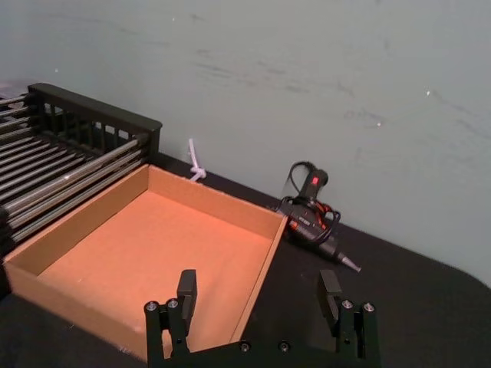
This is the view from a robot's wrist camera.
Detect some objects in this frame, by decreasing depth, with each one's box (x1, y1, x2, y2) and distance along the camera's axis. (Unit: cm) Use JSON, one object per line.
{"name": "white zip tie", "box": [189, 138, 206, 182], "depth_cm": 47.3}
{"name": "black metal dish rack", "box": [0, 84, 161, 256], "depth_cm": 45.2}
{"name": "black heat gun", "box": [277, 162, 361, 272], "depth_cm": 37.7}
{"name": "brown cardboard box", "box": [5, 166, 285, 360], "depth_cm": 33.0}

